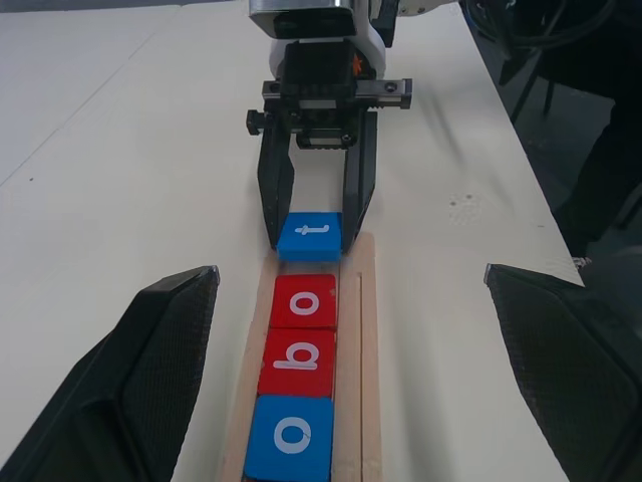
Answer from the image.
The surface at 347,194: how much farther than the surface at 197,312? Reply in plain English.
The range offset of the surface at 347,194 beyond the surface at 197,312 is 4.4 inches.
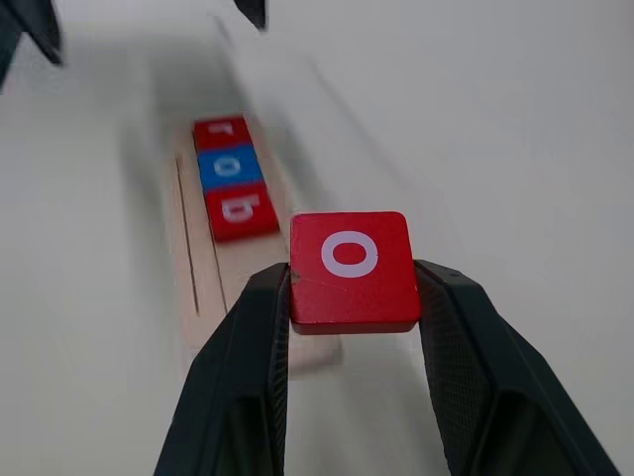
The surface at 350,106: how much farther than the surface at 443,434? Reply in plain English.
The range offset of the surface at 350,106 beyond the surface at 443,434 is 7.8 inches.
